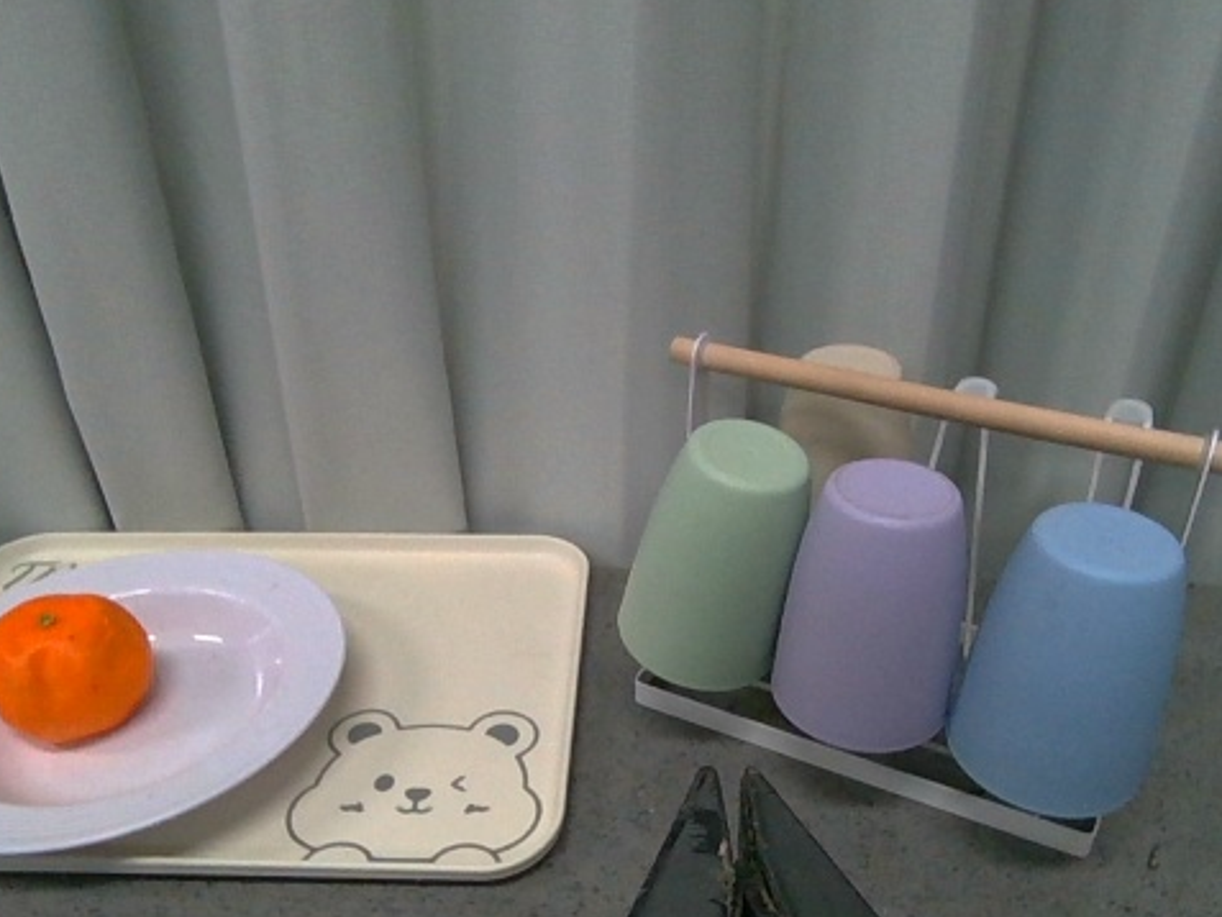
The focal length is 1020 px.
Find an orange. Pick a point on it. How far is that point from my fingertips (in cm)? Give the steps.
Where the fingertips would meet: pixel (698, 795), depth ≈ 10.0 cm
Orange: pixel (62, 667), depth ≈ 47.1 cm
Forward = object depth - fingertip depth = 47.1 - 10.0 = 37.1 cm
Right of the fingertips ≈ -26.6 cm
Down from the fingertips ≈ 2.5 cm
Total distance = √(forward² + right² + down²) = √(37.1² + (-26.6)² + 2.5²) = 45.7 cm
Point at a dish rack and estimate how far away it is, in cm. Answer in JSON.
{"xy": [928, 777], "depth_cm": 46.4}
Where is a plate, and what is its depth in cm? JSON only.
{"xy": [244, 631], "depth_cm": 55.6}
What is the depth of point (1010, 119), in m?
0.529
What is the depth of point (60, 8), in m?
0.468
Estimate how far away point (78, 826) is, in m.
0.414
